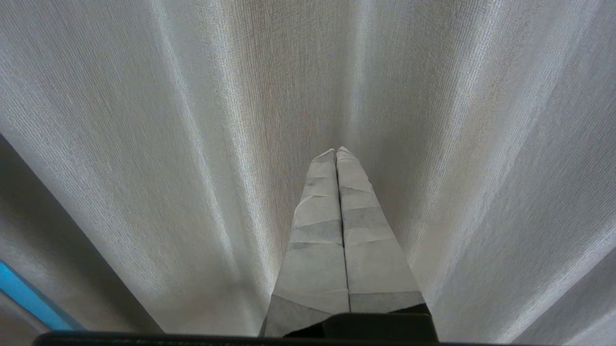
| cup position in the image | can't see any cup |
